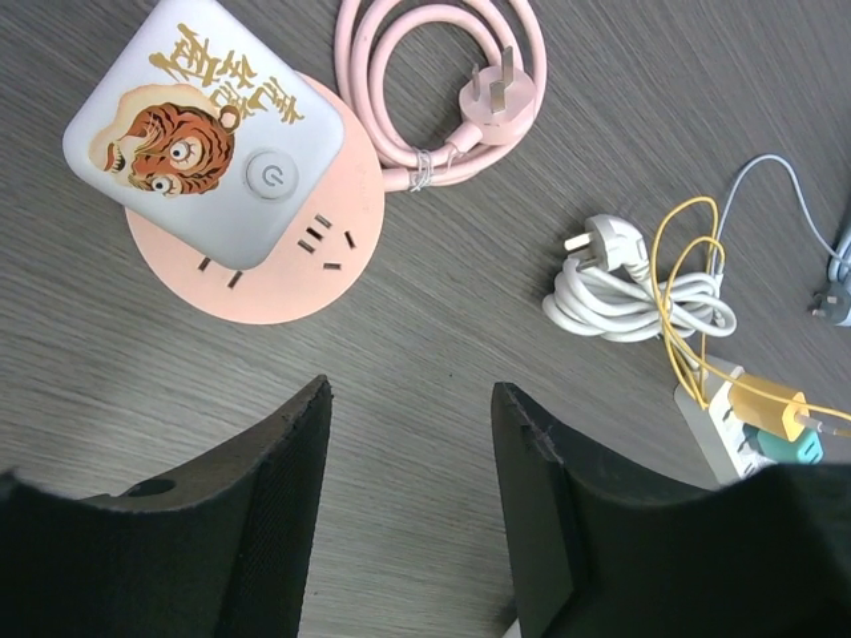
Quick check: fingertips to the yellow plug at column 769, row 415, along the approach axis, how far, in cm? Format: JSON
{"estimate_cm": 11.1}
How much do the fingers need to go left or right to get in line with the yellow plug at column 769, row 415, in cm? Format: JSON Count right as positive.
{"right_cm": 26.2}
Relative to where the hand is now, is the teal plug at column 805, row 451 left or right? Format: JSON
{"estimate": "right"}
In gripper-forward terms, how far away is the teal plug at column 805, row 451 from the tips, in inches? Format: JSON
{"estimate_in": 3.7}
